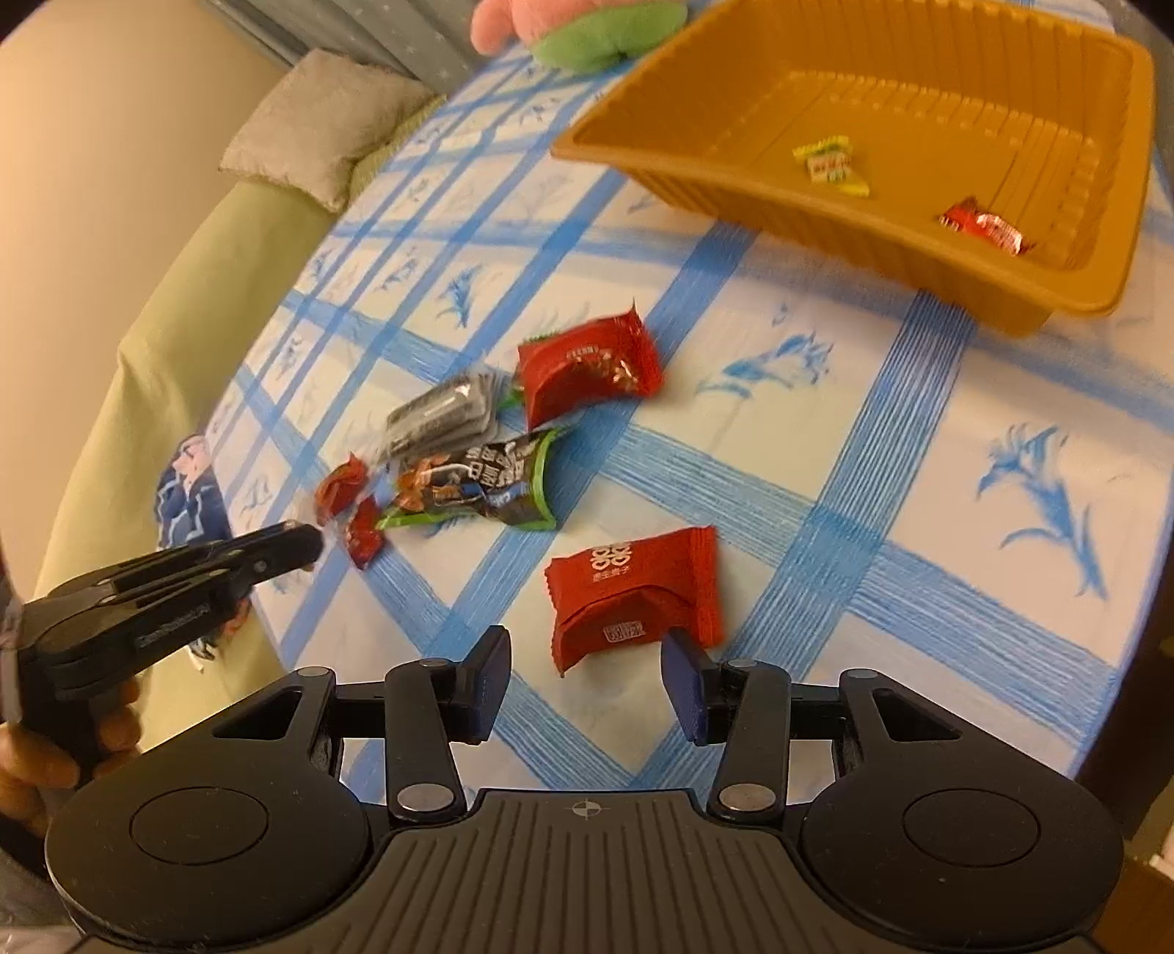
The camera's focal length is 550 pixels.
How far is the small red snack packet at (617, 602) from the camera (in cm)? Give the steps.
Physical span ≈ 5.4 cm
Opposite edges: (556, 614), (716, 584)
Apparent span = √((716 − 556)² + (614 − 584)²) = 163 px
Distance = focal length × physical span / apparent span = 550 × 5.4 / 163 = 18.2 cm
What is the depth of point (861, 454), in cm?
17.5
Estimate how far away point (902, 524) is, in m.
0.159
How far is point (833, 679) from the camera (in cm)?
15.3
